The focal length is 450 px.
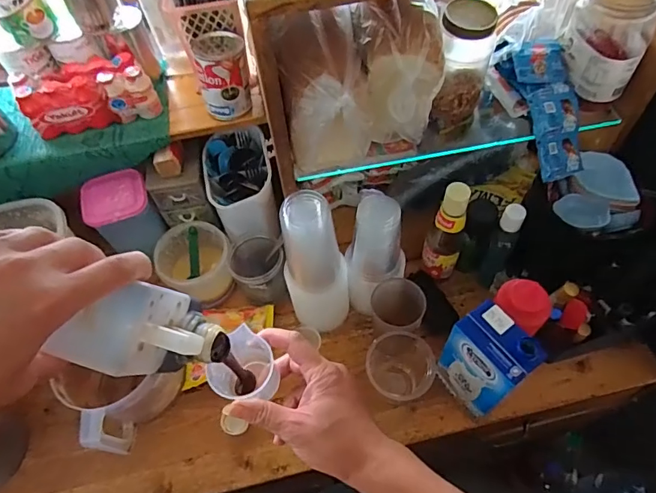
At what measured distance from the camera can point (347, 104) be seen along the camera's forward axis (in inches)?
19.09

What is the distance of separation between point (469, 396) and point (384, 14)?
19.13 inches

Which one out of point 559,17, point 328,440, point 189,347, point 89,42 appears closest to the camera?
point 189,347

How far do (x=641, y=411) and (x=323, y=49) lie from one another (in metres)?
1.233

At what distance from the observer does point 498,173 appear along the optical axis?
2.538ft

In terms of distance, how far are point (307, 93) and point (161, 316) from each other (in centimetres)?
28.6

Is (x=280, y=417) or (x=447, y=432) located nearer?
(x=280, y=417)

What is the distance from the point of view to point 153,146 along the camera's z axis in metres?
0.709

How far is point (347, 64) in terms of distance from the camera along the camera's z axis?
1.594 feet

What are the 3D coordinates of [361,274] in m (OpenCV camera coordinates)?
(0.050, 0.043, 0.685)

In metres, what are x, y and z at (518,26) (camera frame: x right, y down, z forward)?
(0.258, -0.296, 0.613)

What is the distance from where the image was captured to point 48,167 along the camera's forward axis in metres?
0.697

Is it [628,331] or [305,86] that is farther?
[628,331]

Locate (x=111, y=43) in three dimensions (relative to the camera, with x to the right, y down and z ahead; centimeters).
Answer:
(-32.8, -30.7, 69.9)

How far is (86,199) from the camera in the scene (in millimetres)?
722

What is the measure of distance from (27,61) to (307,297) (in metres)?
0.543

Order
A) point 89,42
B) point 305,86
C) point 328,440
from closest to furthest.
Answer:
point 328,440 → point 305,86 → point 89,42

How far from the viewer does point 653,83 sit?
22.88 inches

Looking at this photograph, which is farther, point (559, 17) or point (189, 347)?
point (559, 17)

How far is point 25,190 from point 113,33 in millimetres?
269

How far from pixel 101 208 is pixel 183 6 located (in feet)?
1.063

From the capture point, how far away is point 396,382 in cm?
68.5

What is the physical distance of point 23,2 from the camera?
61.6 centimetres
